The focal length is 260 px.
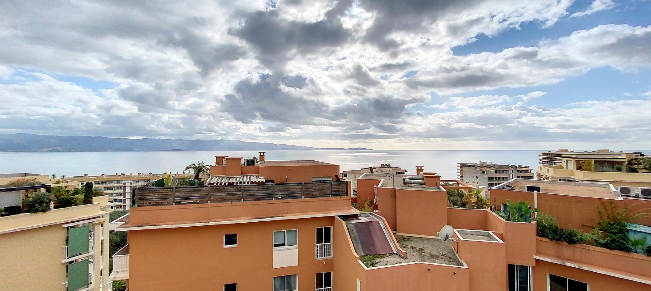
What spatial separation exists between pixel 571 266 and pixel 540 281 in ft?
4.26

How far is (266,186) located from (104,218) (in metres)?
15.3

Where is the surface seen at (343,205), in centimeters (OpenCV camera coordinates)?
(86, 278, 1214)

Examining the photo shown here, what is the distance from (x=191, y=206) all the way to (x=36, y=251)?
1182cm

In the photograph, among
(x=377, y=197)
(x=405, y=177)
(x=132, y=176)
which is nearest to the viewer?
(x=377, y=197)

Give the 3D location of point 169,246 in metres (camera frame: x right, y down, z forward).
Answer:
(-6.06, 3.92, 10.12)

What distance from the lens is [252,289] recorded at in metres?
10.8

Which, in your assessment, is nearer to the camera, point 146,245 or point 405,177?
point 146,245

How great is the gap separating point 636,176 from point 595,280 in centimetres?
1948

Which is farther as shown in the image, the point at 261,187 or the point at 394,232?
the point at 394,232

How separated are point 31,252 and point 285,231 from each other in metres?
14.5

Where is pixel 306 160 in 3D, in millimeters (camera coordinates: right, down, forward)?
(-1915, 1516, 25656)

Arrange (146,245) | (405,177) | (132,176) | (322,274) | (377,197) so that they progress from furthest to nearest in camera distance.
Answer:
(132,176), (405,177), (377,197), (322,274), (146,245)

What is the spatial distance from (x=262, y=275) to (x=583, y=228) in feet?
45.0

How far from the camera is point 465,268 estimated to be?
9.09m

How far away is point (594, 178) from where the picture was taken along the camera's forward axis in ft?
77.6

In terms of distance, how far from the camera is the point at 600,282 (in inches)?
372

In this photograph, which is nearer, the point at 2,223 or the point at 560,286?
the point at 560,286

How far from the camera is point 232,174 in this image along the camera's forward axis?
1727 cm

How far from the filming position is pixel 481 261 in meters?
9.73

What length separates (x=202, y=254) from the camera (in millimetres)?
10375

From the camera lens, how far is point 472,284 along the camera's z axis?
9.63 meters

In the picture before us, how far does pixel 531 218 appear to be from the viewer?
11.5 metres
